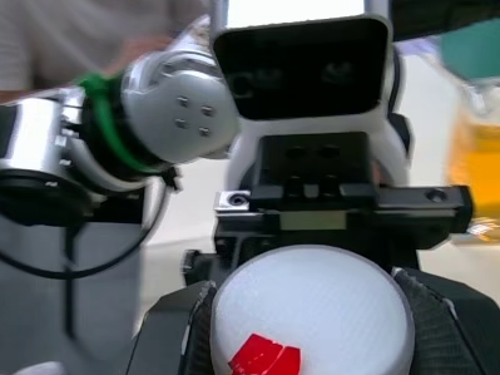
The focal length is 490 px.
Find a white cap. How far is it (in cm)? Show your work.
Position in the image: (322, 302)
Edges: (212, 356), (411, 356)
Apparent span = 411 - 212 = 199 px
True span: about 3.3 cm
Depth = focal length * true span / apparent span = 490 * 3.3 / 199 = 8.1 cm
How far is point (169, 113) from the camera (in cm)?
25.3
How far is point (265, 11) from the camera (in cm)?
10.1
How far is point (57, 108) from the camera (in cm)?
28.1
